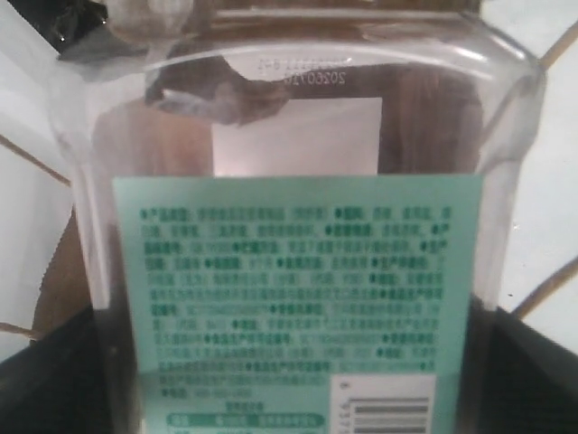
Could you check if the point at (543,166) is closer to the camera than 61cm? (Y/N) Y
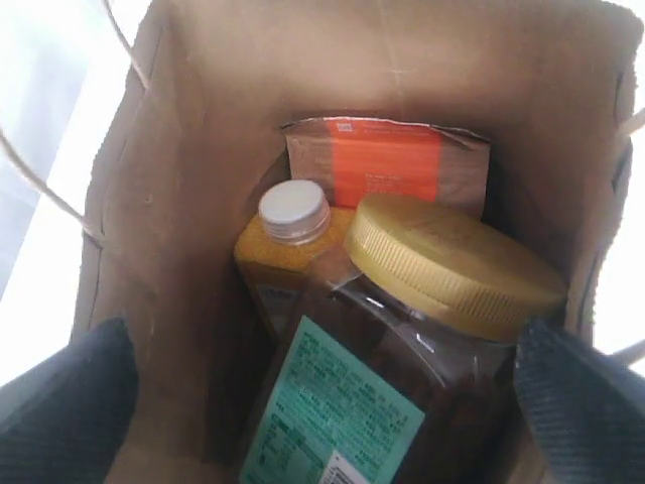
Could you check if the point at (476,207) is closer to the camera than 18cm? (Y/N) N
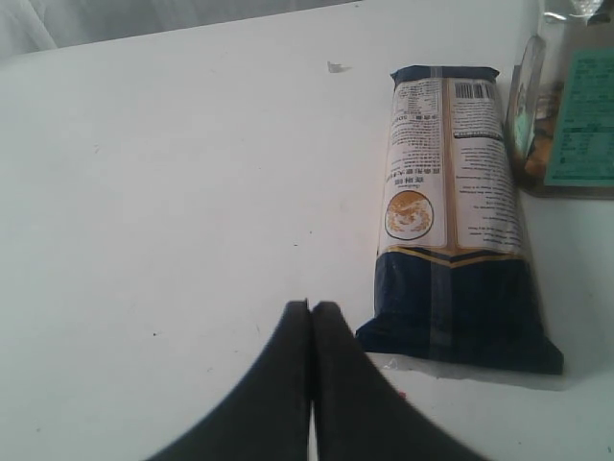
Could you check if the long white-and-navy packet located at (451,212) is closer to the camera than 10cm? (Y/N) N
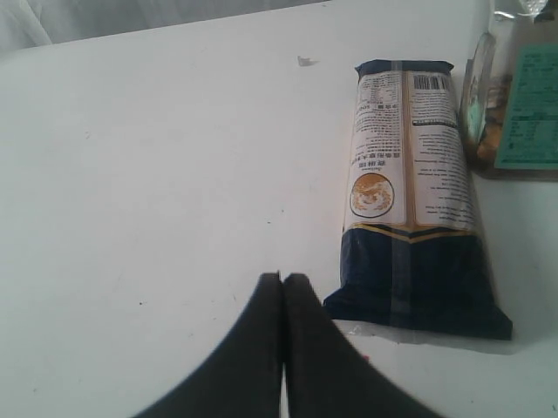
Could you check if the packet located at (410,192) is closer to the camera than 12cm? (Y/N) N
